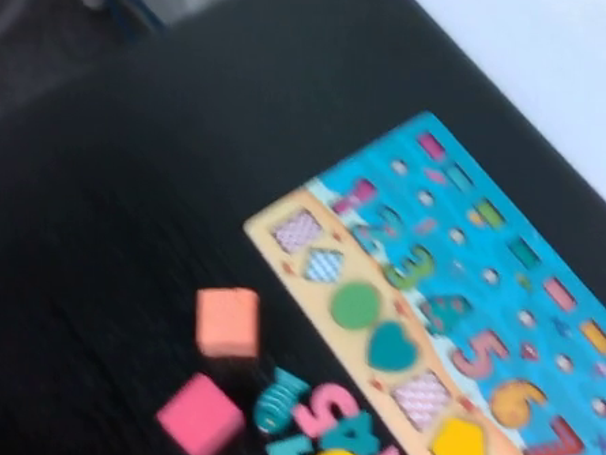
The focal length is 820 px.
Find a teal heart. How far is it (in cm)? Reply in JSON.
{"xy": [391, 352], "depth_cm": 57.1}
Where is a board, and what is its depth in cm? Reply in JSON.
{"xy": [495, 365], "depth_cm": 57.2}
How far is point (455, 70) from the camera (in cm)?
68.5
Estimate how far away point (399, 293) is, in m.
0.590
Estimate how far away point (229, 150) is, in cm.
63.6
